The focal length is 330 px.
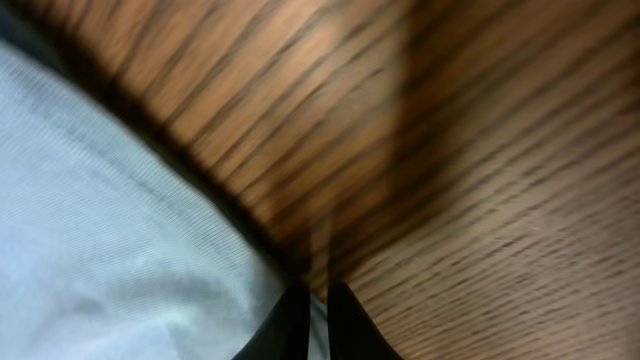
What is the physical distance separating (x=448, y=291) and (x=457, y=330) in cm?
1.6

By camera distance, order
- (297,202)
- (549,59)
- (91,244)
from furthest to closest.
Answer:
(91,244) > (297,202) > (549,59)

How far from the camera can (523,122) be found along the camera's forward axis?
0.233 feet

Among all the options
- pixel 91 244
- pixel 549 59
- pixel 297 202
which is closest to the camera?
pixel 549 59

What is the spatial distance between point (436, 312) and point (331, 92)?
0.073 m

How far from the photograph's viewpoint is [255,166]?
0.089m

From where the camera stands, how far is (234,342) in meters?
0.115

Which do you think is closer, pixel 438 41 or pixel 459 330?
pixel 438 41

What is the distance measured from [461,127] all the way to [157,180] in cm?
8.3

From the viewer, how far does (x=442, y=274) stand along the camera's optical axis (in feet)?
0.304

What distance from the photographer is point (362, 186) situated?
85mm

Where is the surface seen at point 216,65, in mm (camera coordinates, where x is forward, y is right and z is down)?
(79, -25, -28)

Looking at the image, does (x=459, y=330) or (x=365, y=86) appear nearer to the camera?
(x=365, y=86)

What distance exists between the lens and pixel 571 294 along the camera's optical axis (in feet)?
0.285

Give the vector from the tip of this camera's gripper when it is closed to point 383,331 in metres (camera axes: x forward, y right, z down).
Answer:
(0.012, 0.022, 0.016)

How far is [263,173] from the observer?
0.090 m

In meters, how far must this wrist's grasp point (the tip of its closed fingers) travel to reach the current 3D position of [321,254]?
0.012

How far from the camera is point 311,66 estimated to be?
7.5cm

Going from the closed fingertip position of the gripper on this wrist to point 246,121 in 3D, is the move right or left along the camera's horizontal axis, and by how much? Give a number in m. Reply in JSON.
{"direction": "left", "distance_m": 0.018}

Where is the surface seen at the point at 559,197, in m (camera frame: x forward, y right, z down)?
(0.077, 0.058, 0.004)

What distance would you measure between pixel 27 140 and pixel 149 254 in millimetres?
49

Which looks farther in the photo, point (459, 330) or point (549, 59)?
point (459, 330)

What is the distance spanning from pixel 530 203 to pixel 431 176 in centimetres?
2.4

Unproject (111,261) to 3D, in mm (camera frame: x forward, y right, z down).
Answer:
(113, -73, 29)

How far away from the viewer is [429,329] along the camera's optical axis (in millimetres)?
103

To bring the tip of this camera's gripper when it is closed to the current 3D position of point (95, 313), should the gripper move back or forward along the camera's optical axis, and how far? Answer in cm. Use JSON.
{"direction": "forward", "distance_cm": 2.8}

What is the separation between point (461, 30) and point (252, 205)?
6.8cm
